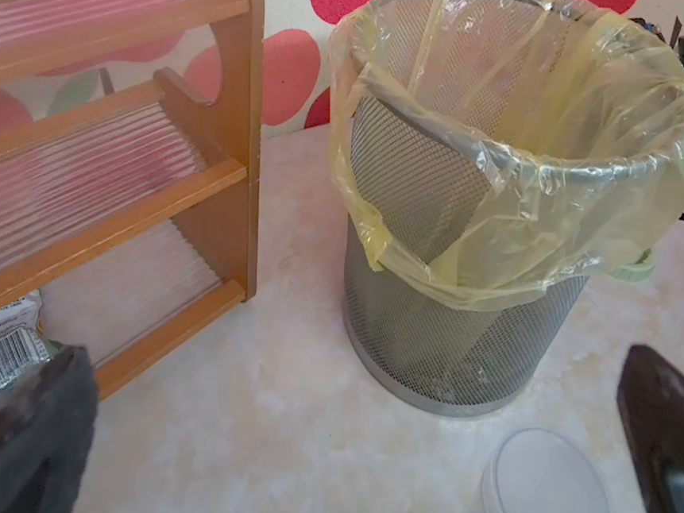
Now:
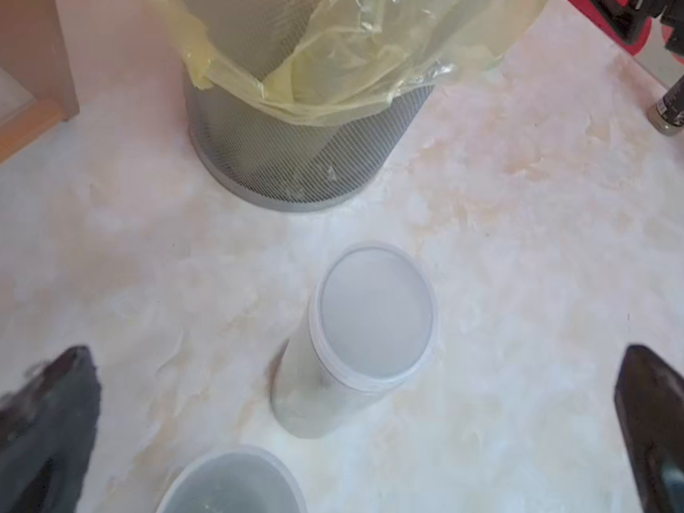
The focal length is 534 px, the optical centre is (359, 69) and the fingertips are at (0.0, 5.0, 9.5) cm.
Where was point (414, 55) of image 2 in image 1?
[566, 244]
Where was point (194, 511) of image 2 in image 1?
out of view
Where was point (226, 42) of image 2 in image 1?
[398, 230]
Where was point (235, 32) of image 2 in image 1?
[404, 222]
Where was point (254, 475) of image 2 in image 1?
out of view
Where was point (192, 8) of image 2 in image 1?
[369, 200]
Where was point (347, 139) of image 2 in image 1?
[501, 335]
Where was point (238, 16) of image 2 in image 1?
[408, 208]
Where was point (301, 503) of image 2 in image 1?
out of view
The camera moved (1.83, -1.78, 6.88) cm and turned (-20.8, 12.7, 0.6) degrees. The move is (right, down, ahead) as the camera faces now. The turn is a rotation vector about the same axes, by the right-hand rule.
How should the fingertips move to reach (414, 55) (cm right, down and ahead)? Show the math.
Same point in image 1: (566, 244)
Lens distortion: small, but non-square pixels can throw off triangulation
Depth by eye ≈ 26.0 cm
Right of the camera = (x − centre x) × depth / focal length = (414 − 359) × 26.0 / 534 = 2.7 cm
Down from the camera = (y − centre y) × depth / focal length = (55 − 69) × 26.0 / 534 = -0.7 cm
Offset = (right, down, depth) − fingertips = (2.7, -0.7, 26.0) − (0.0, 5.0, 9.5) = (2.7, -5.7, 16.5) cm
Is that point where the fingertips would close? no
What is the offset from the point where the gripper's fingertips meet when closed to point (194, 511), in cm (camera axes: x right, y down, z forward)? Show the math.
Same point in image 1: out of view, so can't triangulate
Depth by eye ≈ 21.3 cm
Right of the camera ≈ -6.6 cm
Down from the camera ≈ 16.6 cm
Offset = (right, down, depth) − fingertips = (-6.6, 16.6, 21.3) − (0.0, 5.0, 9.5) = (-6.6, 11.6, 11.8) cm
Is that point where the fingertips would close? no
